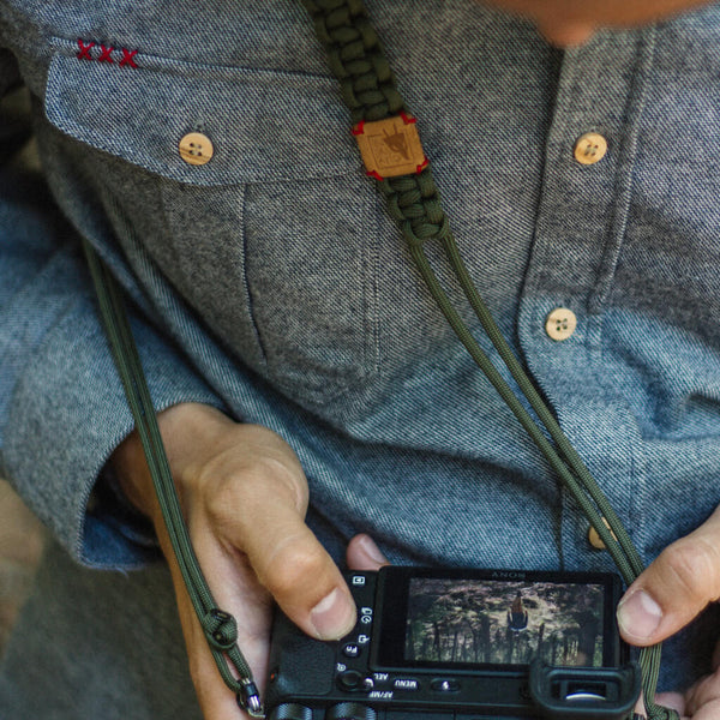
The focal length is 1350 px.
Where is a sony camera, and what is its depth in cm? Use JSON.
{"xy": [460, 649], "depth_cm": 44.4}
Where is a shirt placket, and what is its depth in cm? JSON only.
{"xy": [587, 267], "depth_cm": 46.5}
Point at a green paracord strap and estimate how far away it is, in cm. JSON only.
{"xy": [166, 489], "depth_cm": 48.2}
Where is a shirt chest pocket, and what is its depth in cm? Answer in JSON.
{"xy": [240, 205], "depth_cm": 46.3}
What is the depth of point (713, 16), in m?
0.430
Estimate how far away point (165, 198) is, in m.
0.471
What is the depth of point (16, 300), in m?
0.559
